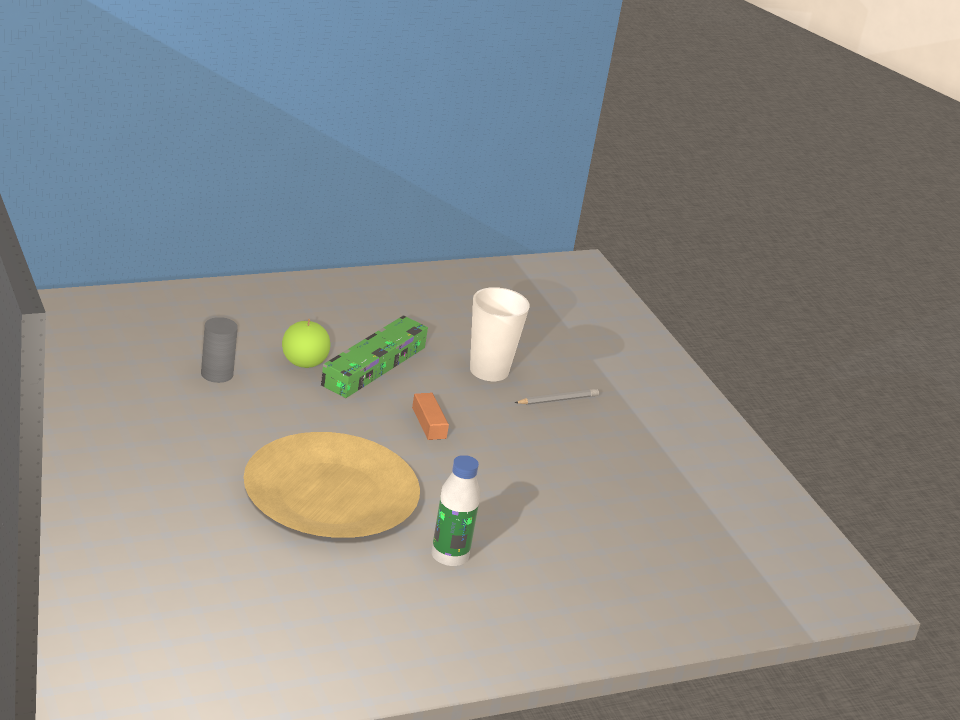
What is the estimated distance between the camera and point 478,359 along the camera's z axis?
2.589 m

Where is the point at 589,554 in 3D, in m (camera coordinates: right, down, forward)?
(0.136, 0.242, 2.298)

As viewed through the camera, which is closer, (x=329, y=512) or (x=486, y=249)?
(x=329, y=512)

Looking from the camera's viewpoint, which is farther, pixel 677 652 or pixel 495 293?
pixel 495 293

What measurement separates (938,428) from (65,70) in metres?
2.096

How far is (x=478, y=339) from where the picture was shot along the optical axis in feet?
8.435

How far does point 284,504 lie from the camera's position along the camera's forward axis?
2285 millimetres

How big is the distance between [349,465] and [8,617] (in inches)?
26.75

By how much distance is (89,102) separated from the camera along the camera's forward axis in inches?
102.89

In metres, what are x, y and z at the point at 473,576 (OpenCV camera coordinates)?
(-0.008, 0.261, 2.228)

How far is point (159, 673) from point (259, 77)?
1.019m

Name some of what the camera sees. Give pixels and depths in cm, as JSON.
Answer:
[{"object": "pencil", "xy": [559, 397], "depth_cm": 258.0}, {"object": "cylinder", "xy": [219, 349], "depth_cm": 247.1}]

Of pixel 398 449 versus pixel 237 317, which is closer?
pixel 398 449

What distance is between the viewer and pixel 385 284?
2789 millimetres

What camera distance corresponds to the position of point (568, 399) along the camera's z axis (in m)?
2.591

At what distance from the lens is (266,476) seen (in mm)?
2318

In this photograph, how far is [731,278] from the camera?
431.3 cm

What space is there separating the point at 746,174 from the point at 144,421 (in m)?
2.720
